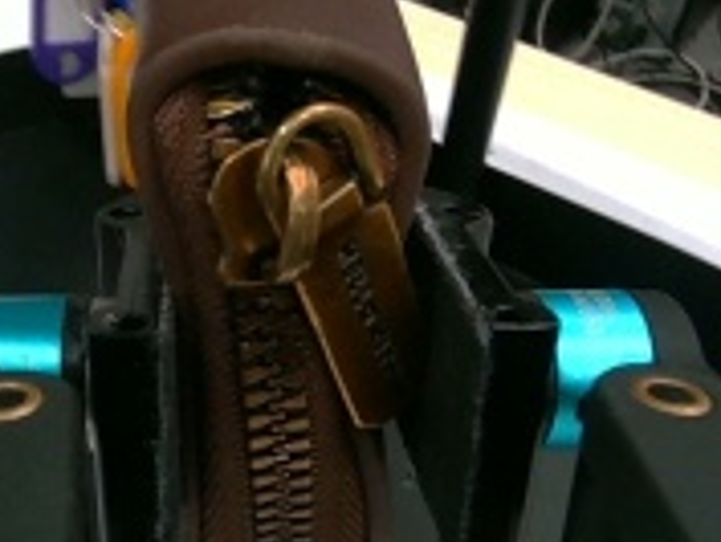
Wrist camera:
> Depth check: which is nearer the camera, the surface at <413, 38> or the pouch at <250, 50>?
the pouch at <250, 50>
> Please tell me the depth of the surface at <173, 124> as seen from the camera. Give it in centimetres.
about 8.9 cm
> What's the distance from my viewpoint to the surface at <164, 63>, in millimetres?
about 87 mm
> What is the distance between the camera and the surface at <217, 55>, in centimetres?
about 8.7 cm
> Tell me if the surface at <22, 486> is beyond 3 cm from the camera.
yes
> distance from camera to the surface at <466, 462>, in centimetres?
about 8.9 cm
